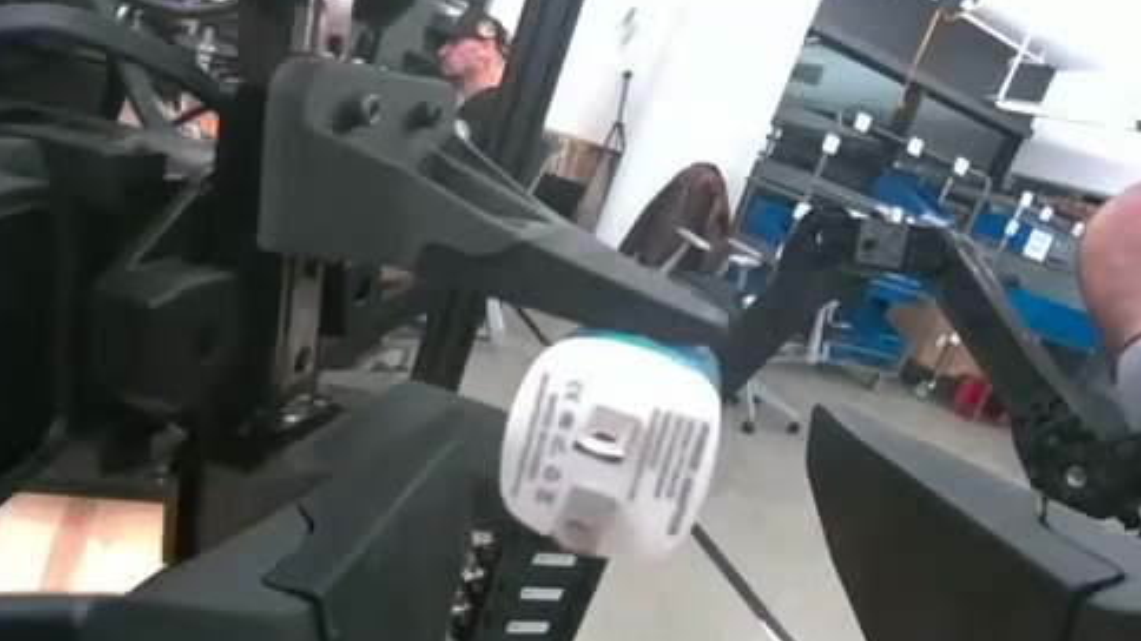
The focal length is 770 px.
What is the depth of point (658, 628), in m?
2.40
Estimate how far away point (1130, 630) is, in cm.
5.3
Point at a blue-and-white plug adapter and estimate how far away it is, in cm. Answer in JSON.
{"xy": [611, 430], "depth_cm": 11.7}
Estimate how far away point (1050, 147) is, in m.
5.47
